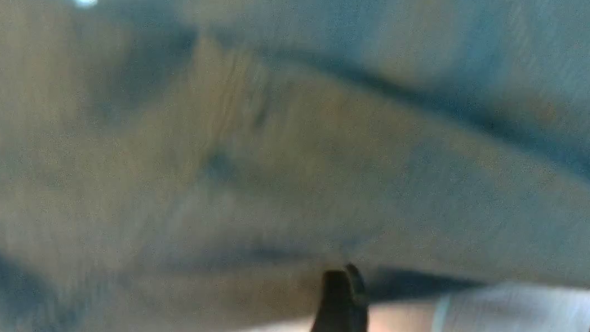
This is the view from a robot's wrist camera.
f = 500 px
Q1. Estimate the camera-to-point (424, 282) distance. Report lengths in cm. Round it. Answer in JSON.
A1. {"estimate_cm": 13}

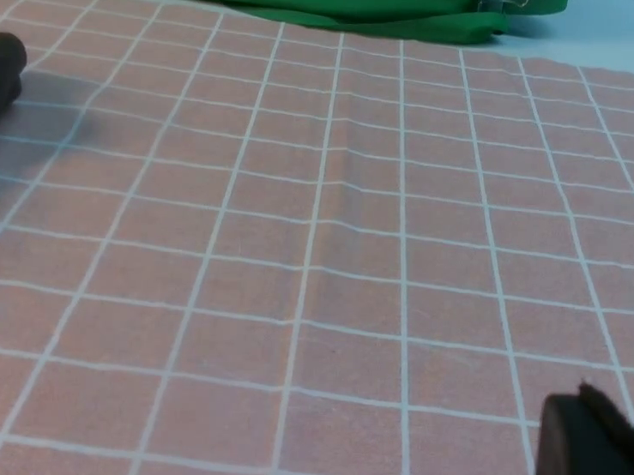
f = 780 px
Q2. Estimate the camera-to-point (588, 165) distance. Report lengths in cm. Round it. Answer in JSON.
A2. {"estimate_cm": 49}

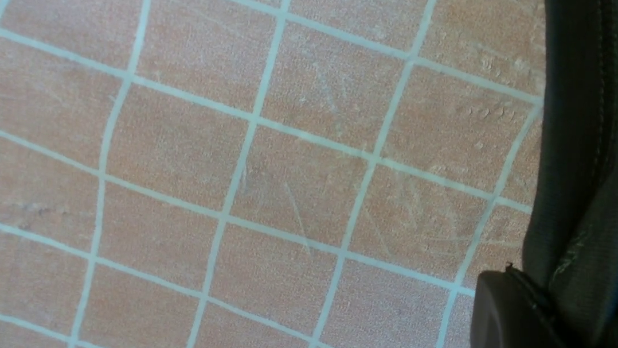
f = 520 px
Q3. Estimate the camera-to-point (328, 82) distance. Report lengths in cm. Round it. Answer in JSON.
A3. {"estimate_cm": 19}

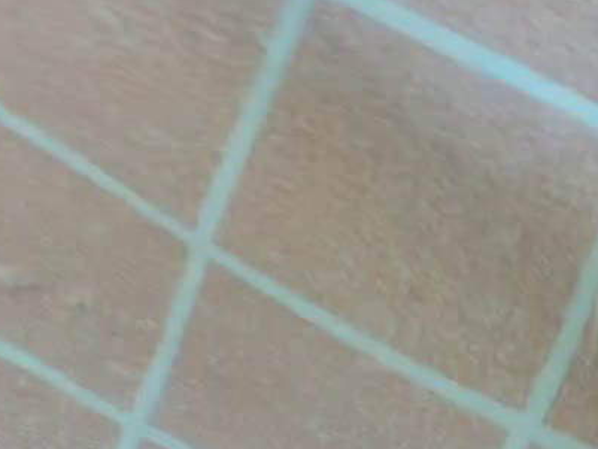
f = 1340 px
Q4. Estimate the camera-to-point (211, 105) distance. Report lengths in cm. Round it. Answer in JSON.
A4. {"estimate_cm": 18}

